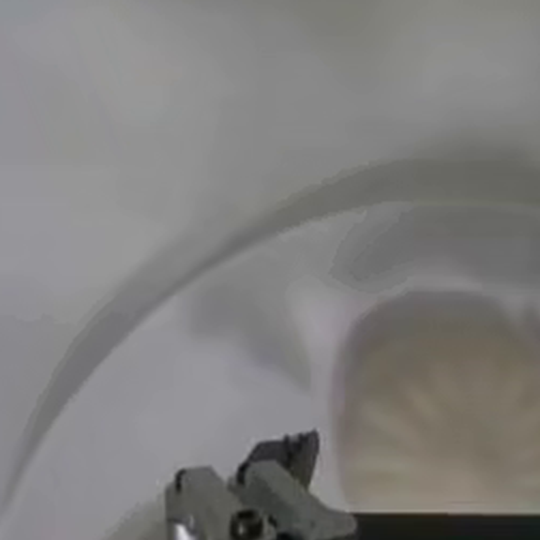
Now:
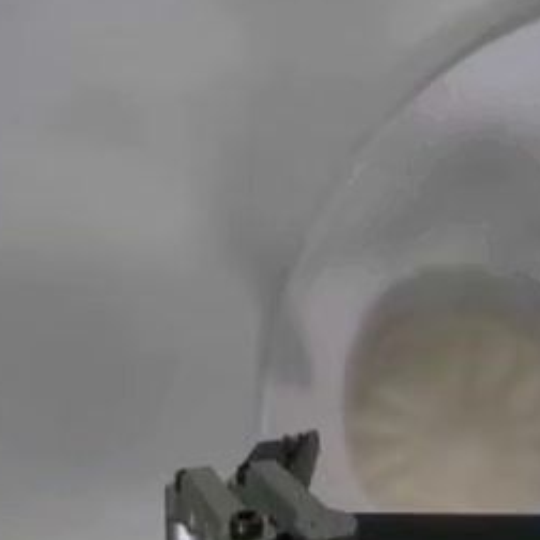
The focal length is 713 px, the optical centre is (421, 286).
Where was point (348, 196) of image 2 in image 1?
[79, 417]
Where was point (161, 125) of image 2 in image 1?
out of view
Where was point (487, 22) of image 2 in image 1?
[257, 209]
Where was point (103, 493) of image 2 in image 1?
out of view
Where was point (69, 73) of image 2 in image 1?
out of view
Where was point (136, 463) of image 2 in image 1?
out of view
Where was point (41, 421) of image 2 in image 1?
out of view
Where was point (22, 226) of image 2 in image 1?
out of view
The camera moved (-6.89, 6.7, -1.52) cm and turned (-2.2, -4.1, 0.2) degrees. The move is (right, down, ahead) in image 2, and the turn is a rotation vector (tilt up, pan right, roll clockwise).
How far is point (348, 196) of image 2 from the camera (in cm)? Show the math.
Match in image 1: (79, 417)
Lens distortion: small
Without the rotation = (79, 417) rotated by (2.2, 4.1, -0.2) degrees = (142, 386)
Shift in x = 142 - 348 = -206 px
Pixels from centre = 142 - 421 = -279 px
Depth = (focal length * move right - pixels from centre * move ahead) / shift = (713 * (-6.89) - (-279) * (-1.52)) / (-206) = (-4912.57 - 424.08) / (-206) = -5336.65 / (-206) = 25.9 cm
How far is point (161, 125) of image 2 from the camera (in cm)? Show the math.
Match in image 1: out of view, so can't triangulate
Depth by eye ≈ 27.7 cm
